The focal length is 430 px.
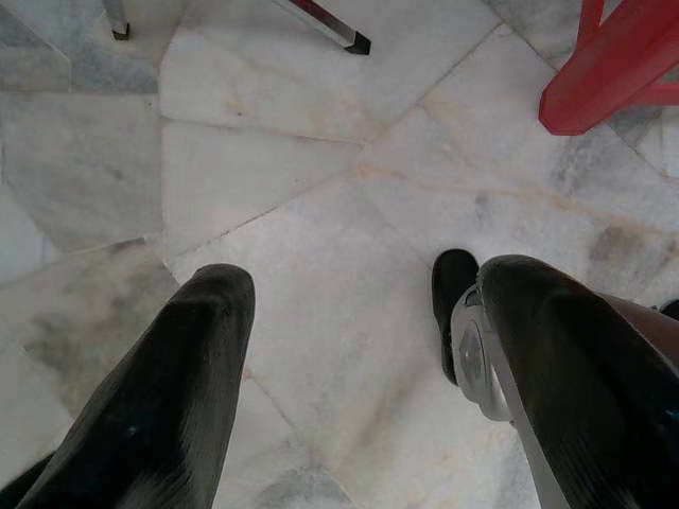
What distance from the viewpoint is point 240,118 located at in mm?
682

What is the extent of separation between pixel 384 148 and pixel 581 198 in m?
0.294

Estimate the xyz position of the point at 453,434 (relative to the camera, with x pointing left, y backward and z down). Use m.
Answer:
(-0.163, -0.631, 0.266)

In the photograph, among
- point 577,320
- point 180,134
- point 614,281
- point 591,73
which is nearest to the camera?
point 577,320

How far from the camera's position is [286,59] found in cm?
67.1

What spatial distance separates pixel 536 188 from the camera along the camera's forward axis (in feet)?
2.038

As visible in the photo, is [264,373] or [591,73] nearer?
[591,73]

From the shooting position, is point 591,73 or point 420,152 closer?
point 591,73

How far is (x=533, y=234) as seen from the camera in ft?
2.041

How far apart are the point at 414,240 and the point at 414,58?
0.898 ft

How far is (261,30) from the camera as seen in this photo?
0.677m

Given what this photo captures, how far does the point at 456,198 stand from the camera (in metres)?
0.635

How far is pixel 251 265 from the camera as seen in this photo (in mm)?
682

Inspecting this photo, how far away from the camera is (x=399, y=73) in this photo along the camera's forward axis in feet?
2.122

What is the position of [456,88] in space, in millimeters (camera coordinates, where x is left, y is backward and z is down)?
(-169, -636, -247)

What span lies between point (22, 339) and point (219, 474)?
0.881 meters

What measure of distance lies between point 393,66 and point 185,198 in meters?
0.389

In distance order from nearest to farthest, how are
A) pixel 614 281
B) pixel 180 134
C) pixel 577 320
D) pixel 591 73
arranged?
pixel 577 320 → pixel 591 73 → pixel 614 281 → pixel 180 134

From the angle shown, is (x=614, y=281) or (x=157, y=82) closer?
(x=614, y=281)

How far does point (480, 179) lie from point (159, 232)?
51.6 cm

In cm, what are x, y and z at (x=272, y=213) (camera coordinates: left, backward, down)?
(11.2, -67.5, -6.4)

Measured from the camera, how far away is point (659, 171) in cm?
59.9

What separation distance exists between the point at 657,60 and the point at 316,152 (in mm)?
428
